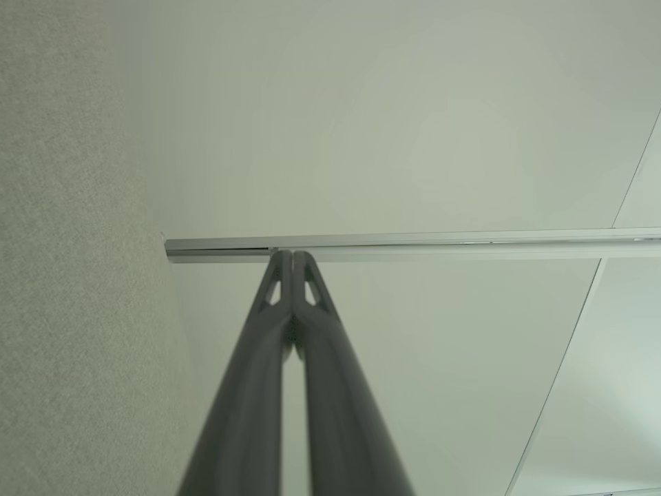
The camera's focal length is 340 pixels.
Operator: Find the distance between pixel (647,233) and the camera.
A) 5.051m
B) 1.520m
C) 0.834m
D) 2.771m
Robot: C) 0.834m
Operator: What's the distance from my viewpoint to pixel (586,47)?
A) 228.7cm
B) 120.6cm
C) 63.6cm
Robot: C) 63.6cm
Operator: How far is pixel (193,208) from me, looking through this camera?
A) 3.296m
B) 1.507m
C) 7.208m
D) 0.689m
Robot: D) 0.689m
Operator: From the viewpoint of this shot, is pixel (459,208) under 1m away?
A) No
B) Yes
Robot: B) Yes
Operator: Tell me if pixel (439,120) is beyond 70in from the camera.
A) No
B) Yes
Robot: A) No
